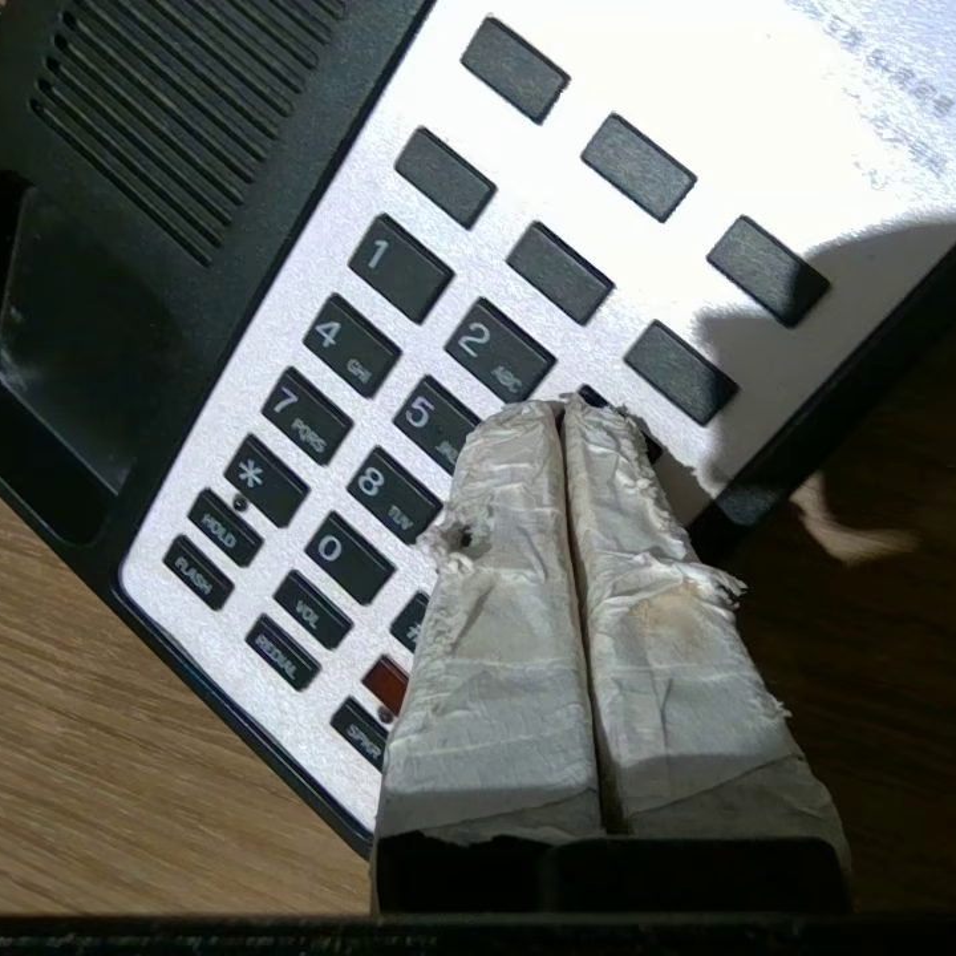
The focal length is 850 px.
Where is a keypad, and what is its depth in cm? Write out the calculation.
Pixel: (494, 349)
Endpoints: (461, 322), (535, 384)
Apparent size = sqrt((535 - 461)**2 + (384 - 322)**2) = 97 px
Actual size ~ 1.4 cm
Depth = focal length * actual size / apparent size = 850 * 1.4 / 97 = 12.3 cm
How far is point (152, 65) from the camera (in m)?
0.135
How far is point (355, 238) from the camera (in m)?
0.128
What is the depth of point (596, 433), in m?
0.112
